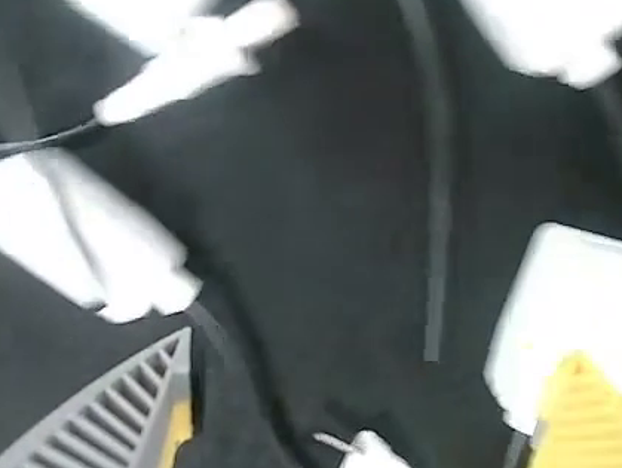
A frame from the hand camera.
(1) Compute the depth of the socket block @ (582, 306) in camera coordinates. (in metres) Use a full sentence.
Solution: The distance from the camera to the socket block @ (582, 306) is 0.171 m.
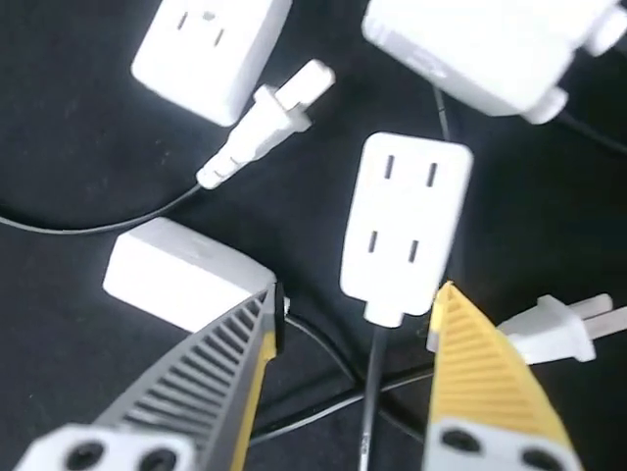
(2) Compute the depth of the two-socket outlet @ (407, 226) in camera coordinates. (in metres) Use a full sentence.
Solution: The distance from the camera to the two-socket outlet @ (407, 226) is 0.126 m.
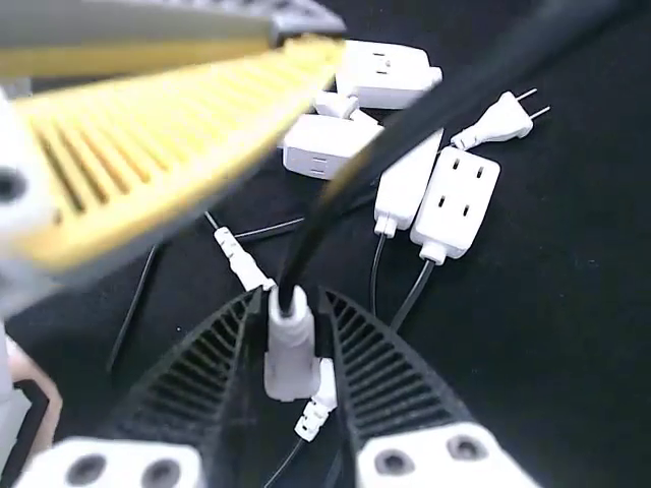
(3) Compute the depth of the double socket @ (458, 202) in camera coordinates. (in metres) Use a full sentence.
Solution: The distance from the camera to the double socket @ (458, 202) is 0.218 m.
